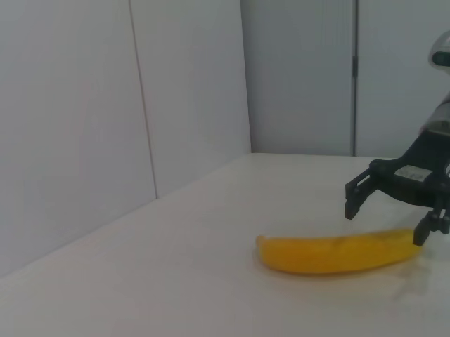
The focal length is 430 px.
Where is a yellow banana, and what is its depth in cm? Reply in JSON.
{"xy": [337, 254], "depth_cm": 43.6}
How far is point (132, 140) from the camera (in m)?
0.673
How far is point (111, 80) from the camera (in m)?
0.627
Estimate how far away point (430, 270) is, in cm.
43.3
